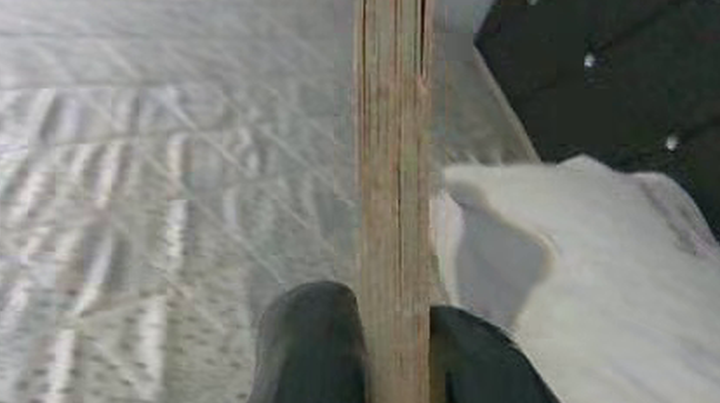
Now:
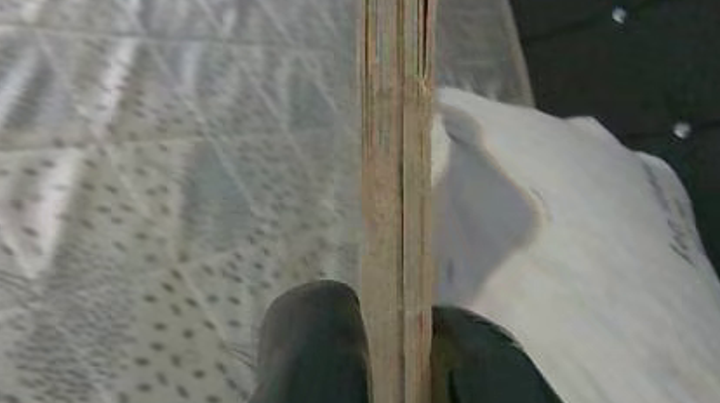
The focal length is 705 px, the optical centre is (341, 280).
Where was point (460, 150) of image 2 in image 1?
[470, 214]
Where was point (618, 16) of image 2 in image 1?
[588, 62]
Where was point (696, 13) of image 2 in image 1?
[653, 41]
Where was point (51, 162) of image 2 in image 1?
[143, 309]
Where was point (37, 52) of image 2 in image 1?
[114, 230]
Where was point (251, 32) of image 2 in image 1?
[272, 166]
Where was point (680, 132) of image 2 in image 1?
[671, 145]
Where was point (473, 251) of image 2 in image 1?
[503, 295]
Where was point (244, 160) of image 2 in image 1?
[292, 271]
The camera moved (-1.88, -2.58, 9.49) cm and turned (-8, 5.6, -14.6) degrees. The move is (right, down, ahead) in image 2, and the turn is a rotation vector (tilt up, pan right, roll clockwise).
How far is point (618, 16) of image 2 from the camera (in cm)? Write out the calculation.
In image 1: (588, 62)
Lens distortion: small
With the camera's turn undone = (588, 62) rotated by (8, -5.6, 14.6) degrees = (583, 22)
Disparity in x = 583 - 618 = -35 px
Pixels from centre = 583 - 341 = 242 px
Depth = (focal length * move right - pixels from centre * move ahead) / disparity = (705 * (-1.88) - 242 * 9.49) / (-35) = (-1325.4 - 2296.58) / (-35) = -3621.98 / (-35) = 103.5 cm
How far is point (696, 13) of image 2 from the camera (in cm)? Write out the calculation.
In image 1: (653, 41)
Lens distortion: small
With the camera's turn undone = (653, 41) rotated by (8, -5.6, 14.6) degrees = (650, 20)
Disparity in x = 650 - 696 = -46 px
Pixels from centre = 650 - 341 = 309 px
Depth = (focal length * move right - pixels from centre * move ahead) / disparity = (705 * (-1.88) - 309 * 9.49) / (-46) = (-1325.4 - 2932.41) / (-46) = -4257.81 / (-46) = 92.6 cm
